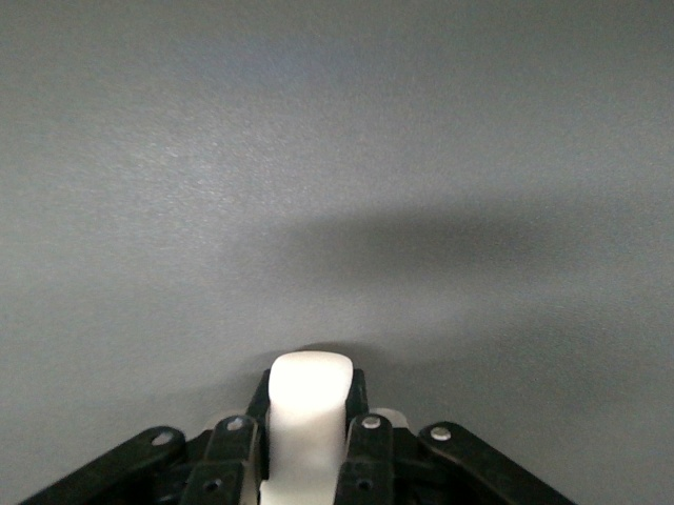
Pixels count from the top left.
Question: Which is further off, the spot at (152, 39) or the small white bun located at (308, 417)?
Answer: The spot at (152, 39)

Question: If I'm looking through this camera, how far away is the spot at (342, 107)?
Answer: Approximately 155 millimetres

Question: Say how far the spot at (311, 340) is from the small white bun located at (308, 417).
Answer: Approximately 39 millimetres

Question: the depth at the spot at (300, 51)?
Answer: Approximately 153 millimetres

Question: Judge whether the spot at (437, 207) lies more than 300 millimetres away from the camera. Write 1 for yes and 0 for no.
Answer: 0

Question: please estimate depth for the spot at (311, 340)
Answer: Approximately 166 millimetres

Question: Work out how far the spot at (152, 39) is from the spot at (437, 207).
Answer: Approximately 126 millimetres

Question: how far the spot at (542, 230) from the spot at (300, 51)
Answer: Approximately 116 millimetres

